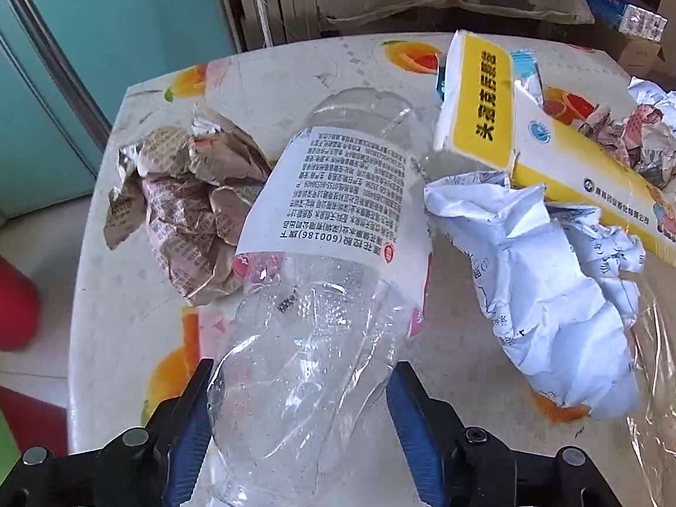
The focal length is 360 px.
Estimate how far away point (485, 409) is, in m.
0.131
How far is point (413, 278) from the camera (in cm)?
10.2
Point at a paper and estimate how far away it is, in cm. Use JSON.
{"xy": [560, 315], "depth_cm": 9.5}
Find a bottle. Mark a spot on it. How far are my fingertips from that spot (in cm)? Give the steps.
Where the fingertips would meet: at (301, 364), depth ≈ 13.1 cm
Bottle: at (316, 331), depth ≈ 9.3 cm
Forward = object depth - fingertip depth = 9.3 - 13.1 = -3.8 cm
Right of the fingertips ≈ 0.4 cm
Down from the fingertips ≈ -1.9 cm
Straight-line distance = sqrt(forward^2 + right^2 + down^2) = sqrt((-3.8)^2 + 0.4^2 + (-1.9)^2) = 4.3 cm
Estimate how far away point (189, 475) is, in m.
0.080
